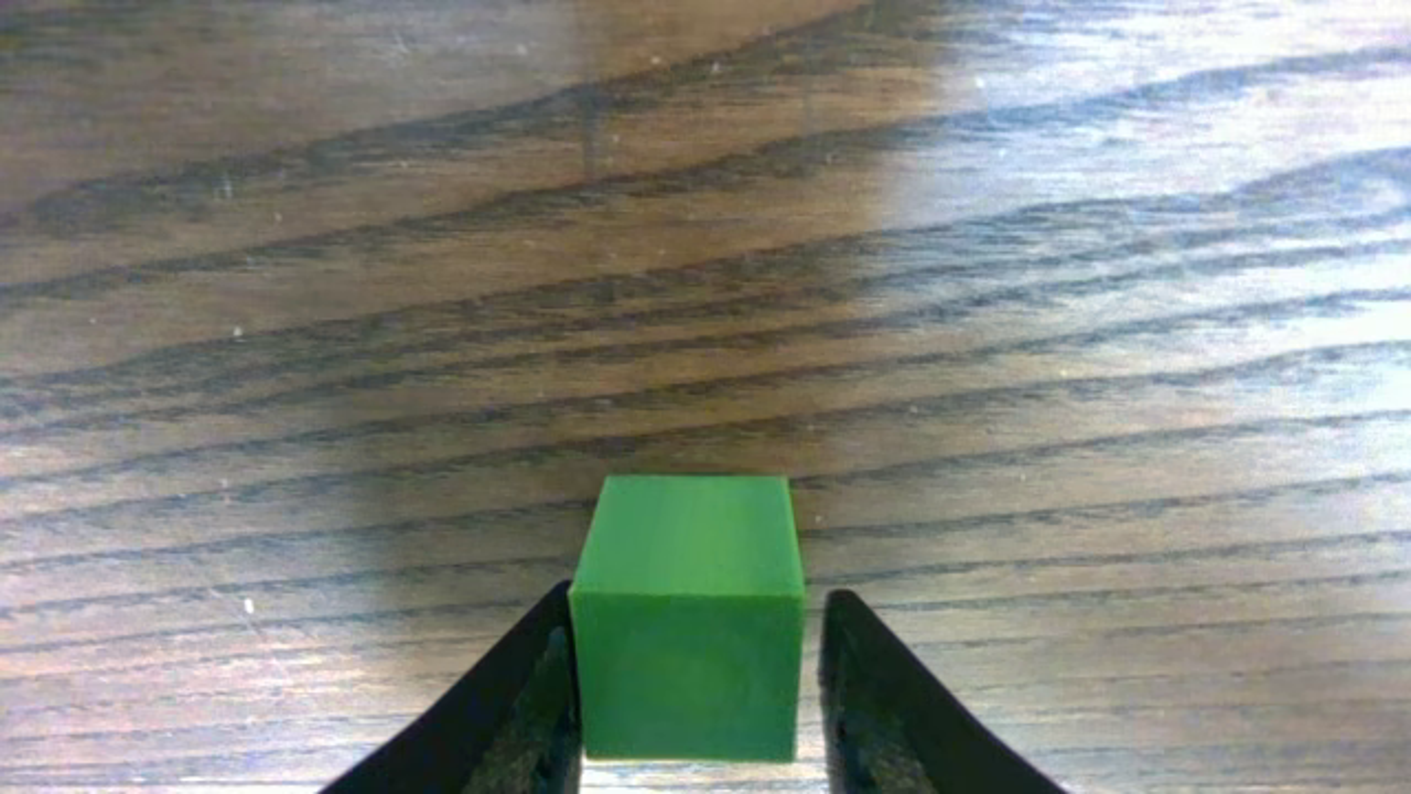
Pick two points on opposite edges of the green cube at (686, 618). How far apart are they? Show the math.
True span ≈ 2.4 cm
Edge pixels: (574, 618), (803, 618)
Apparent span = 803 − 574 = 229 px
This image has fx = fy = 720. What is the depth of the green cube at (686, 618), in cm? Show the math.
Distance from the camera = focal length × true span ÷ apparent span = 720 × 2.4 ÷ 229 = 7.5 cm
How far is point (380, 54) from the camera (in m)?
0.083
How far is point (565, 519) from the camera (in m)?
0.105
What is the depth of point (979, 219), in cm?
8.8
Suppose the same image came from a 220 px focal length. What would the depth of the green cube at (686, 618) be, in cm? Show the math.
Distance from the camera = focal length × true span ÷ apparent span = 220 × 2.4 ÷ 229 = 2.3 cm
